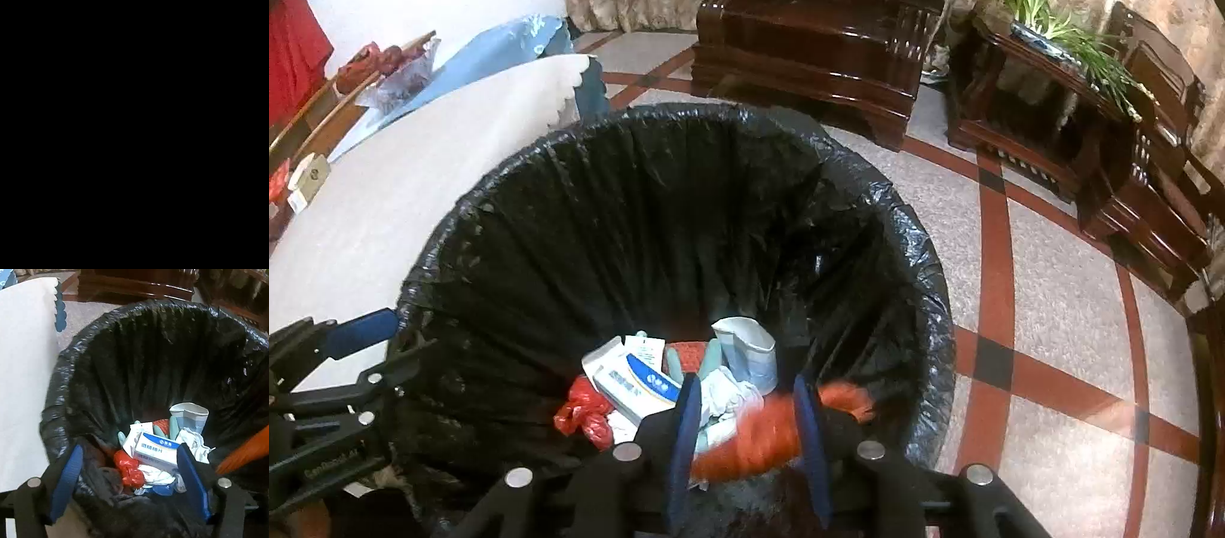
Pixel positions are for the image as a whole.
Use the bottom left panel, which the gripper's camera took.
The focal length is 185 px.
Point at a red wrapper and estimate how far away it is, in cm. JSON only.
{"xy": [127, 466], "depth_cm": 31.0}
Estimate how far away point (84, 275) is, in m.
1.014
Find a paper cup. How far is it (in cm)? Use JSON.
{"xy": [188, 415], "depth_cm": 38.4}
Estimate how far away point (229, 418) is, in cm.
32.7
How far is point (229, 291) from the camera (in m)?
1.362
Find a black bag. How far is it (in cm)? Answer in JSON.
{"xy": [158, 349], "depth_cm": 28.9}
